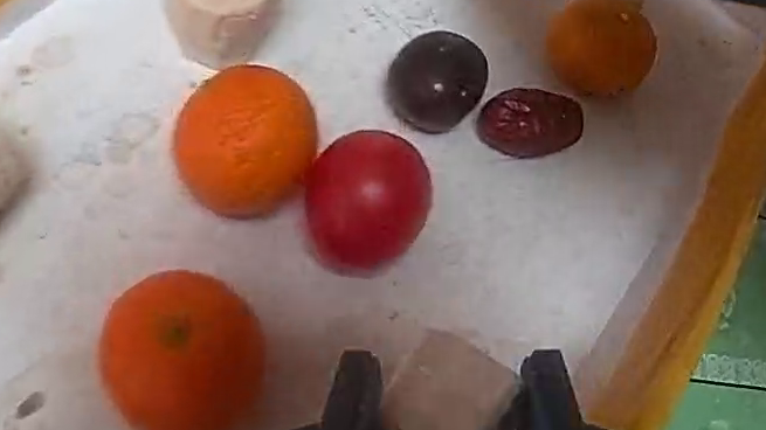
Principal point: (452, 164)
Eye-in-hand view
Input: With axes x right, y up, z backward, give the vector in metres that goes from the camera to the pale fruit chunk.
Output: (0.001, -0.035, -0.104)
